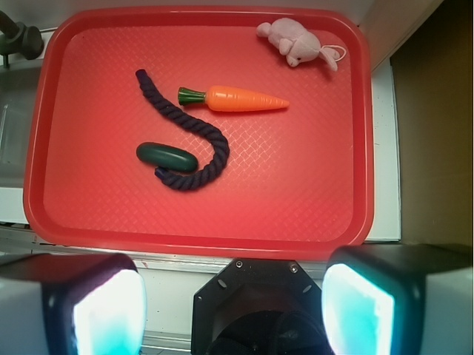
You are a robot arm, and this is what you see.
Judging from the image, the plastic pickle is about 7.5cm long.
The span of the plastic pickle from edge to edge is 2.5cm.
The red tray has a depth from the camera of 28.2cm.
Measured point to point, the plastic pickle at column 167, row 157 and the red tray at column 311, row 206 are 17.5cm apart.
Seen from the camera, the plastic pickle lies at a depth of 27.5cm.
